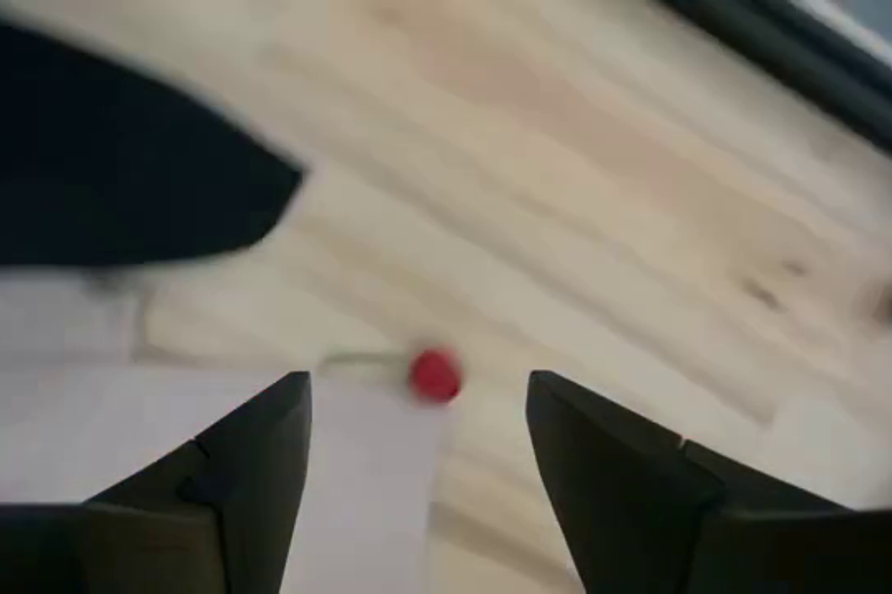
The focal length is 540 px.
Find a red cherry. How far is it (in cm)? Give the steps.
Location: (435, 377)
Edges: (430, 401), (440, 350)
Size in the image = √((440 - 430)² + (401 - 350)²) = 52 px
Actual size ≈ 2.4 cm
Depth = focal length · actual size / size in the image = 540 · 2.4 / 52 = 24.9 cm
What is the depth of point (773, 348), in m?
0.256
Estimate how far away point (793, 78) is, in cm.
24.3
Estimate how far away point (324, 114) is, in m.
0.239
